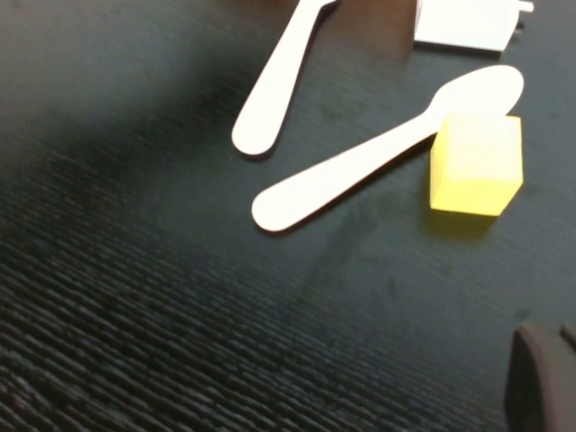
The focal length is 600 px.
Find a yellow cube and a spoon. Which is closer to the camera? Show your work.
Yellow cube: at (478, 149), depth ~ 27.7 cm
Spoon: at (489, 91), depth ~ 33.3 cm
Compare the depths: 27.7 < 33.3
Closer: yellow cube
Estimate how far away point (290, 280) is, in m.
0.28
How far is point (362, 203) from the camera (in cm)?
30.1
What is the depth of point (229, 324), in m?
0.27
